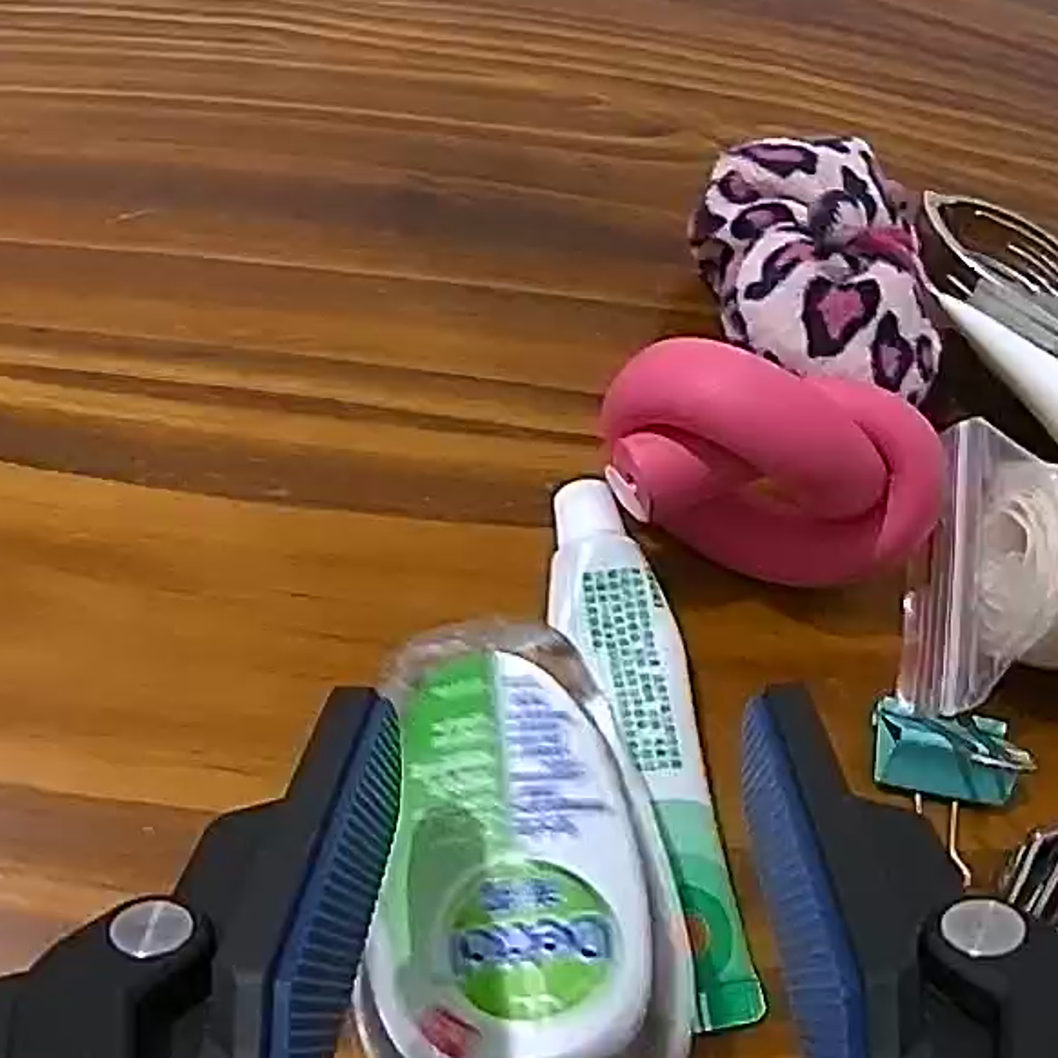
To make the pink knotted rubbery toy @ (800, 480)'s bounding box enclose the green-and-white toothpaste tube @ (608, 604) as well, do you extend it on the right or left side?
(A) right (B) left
B

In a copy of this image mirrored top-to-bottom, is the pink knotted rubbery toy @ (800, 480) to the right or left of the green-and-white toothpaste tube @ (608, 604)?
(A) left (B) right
B

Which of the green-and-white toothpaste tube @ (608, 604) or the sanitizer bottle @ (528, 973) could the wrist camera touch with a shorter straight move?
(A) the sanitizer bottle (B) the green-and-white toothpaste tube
A

